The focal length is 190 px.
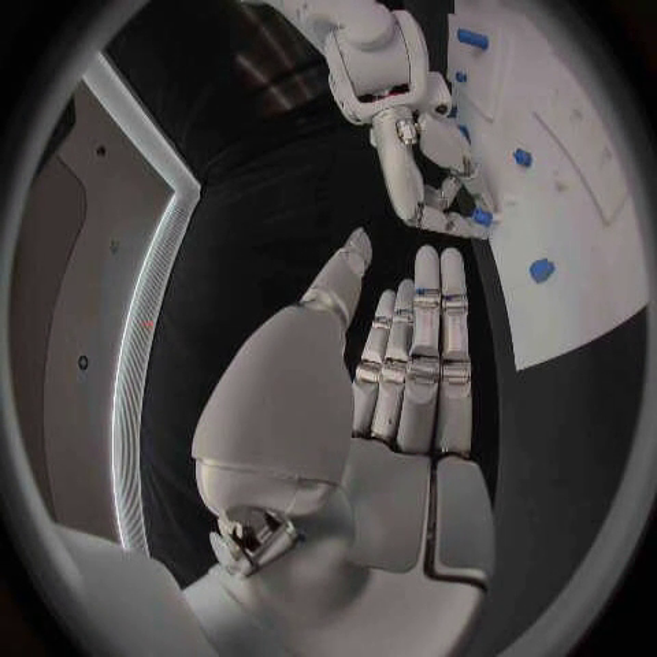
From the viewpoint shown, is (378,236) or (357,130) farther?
(357,130)

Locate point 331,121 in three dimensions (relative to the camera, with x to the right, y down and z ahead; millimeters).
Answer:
(1, -1241, 1054)

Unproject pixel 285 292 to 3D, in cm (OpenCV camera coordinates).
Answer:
(-19.8, -12.8, 77.7)

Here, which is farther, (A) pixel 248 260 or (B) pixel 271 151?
(B) pixel 271 151

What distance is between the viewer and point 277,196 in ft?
3.22

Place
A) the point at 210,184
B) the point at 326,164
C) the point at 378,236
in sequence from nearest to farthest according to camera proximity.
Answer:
the point at 378,236 → the point at 326,164 → the point at 210,184

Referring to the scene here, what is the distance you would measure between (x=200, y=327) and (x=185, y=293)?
328 mm

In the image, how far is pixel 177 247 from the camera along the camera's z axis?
1.11m

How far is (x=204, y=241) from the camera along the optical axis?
1.08 metres

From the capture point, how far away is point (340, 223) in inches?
31.15

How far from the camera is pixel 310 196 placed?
0.90m

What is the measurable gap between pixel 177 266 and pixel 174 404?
2.835 feet

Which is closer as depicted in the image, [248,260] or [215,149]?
[248,260]

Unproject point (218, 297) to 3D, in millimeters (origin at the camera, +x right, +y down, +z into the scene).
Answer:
(-612, -137, 890)

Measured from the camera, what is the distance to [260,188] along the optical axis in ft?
3.48

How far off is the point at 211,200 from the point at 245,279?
961 millimetres

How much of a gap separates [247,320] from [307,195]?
2.033 ft

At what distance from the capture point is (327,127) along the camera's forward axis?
3.494 ft

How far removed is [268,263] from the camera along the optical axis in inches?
33.35

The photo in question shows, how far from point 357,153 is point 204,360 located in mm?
1245

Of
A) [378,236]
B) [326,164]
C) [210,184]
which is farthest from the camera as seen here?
[210,184]

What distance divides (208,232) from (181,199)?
0.48 metres

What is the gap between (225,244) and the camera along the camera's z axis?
0.99m
